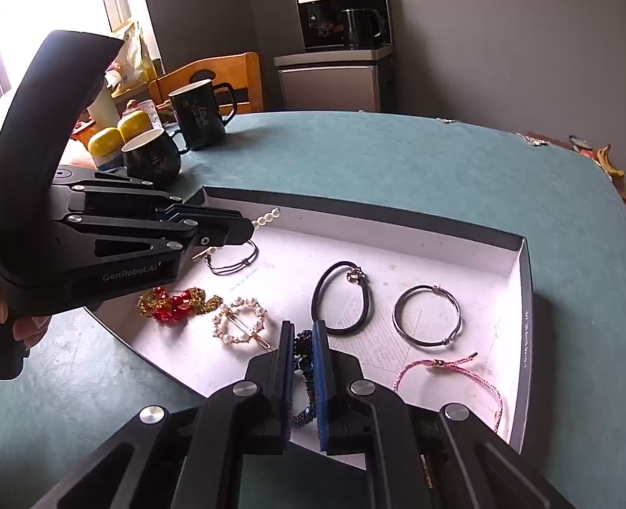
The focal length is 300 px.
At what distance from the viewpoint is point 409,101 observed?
1205 millimetres

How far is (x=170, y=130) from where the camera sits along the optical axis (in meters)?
0.641

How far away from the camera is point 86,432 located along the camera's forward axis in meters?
0.143

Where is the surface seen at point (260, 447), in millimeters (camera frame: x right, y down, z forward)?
(-13, 50, 65)

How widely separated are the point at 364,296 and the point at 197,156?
15.82 inches

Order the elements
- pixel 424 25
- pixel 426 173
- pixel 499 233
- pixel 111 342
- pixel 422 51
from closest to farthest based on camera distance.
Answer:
pixel 499 233 → pixel 111 342 → pixel 426 173 → pixel 424 25 → pixel 422 51

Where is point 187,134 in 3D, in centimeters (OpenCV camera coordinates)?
(-21.7, -21.1, 46.1)

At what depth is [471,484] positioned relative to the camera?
0.042m

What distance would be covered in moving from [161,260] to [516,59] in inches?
56.00

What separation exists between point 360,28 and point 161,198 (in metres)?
1.185

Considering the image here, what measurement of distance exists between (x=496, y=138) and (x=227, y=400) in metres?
0.502

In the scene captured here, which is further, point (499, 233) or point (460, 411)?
point (499, 233)

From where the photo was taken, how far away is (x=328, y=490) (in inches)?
4.70

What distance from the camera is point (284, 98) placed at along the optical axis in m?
1.079

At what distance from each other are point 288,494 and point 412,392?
0.295ft

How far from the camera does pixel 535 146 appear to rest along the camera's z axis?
1.196ft

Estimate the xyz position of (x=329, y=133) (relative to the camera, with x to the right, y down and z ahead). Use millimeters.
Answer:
(28, -191, 446)

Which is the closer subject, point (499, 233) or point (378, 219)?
point (499, 233)

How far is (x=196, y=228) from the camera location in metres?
0.148

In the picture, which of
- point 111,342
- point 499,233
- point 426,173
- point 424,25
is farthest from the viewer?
point 424,25

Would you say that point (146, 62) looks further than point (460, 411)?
Yes

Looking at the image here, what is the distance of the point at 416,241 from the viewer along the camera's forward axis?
22.0cm

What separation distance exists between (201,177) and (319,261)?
0.259 m
